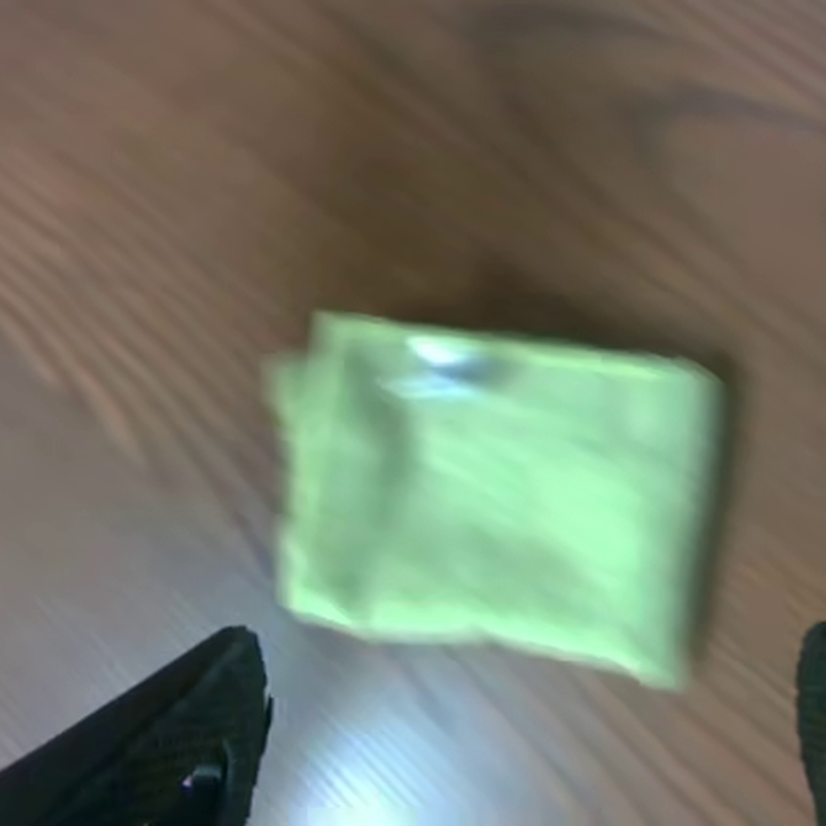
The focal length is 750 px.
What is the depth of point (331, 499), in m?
0.254
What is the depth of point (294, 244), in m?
0.336
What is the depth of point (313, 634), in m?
0.304
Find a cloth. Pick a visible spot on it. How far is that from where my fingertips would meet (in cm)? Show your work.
Where the fingertips would meet: pixel (519, 683), depth ~ 9.5 cm
Cloth: pixel (499, 457), depth ~ 25.4 cm
Ahead = object depth - fingertip depth = 25.4 - 9.5 = 15.9 cm
Right of the fingertips ~ -0.7 cm
Down from the fingertips ~ -1.9 cm
Straight-line distance = sqrt(ahead**2 + right**2 + down**2) = sqrt(15.9**2 + (-0.7)**2 + (-1.9)**2) = 16.0 cm
